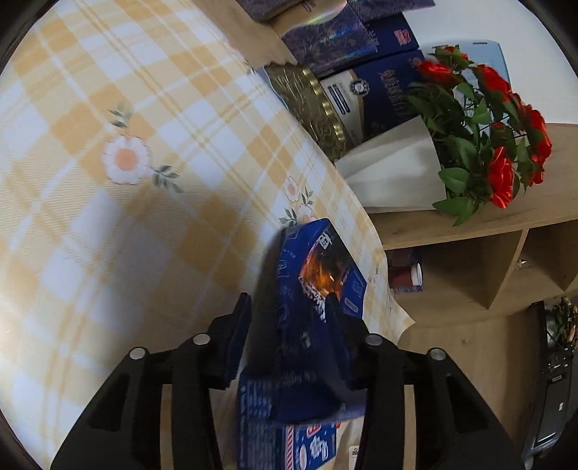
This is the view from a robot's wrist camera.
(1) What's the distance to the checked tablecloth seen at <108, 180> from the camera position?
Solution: 8.2cm.
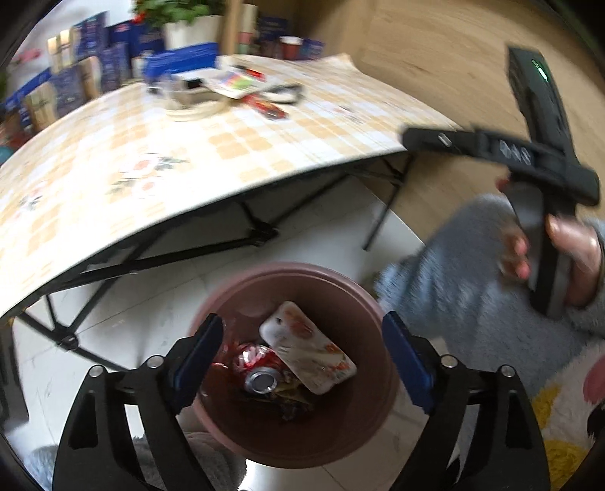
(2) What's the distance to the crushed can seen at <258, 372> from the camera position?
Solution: 37.6cm.
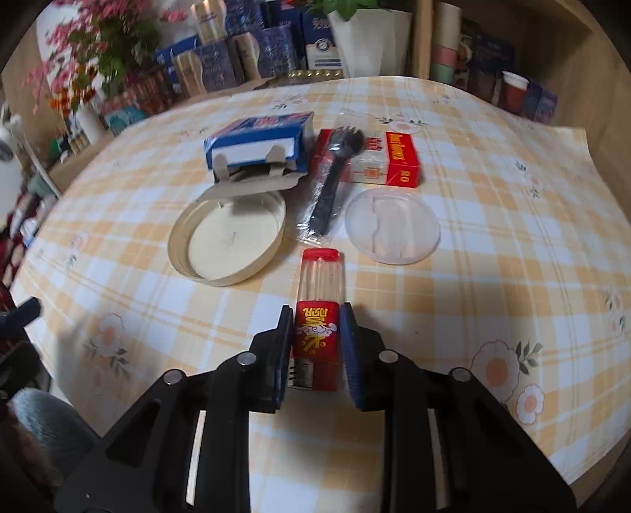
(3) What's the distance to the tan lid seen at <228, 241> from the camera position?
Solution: 17.2cm.
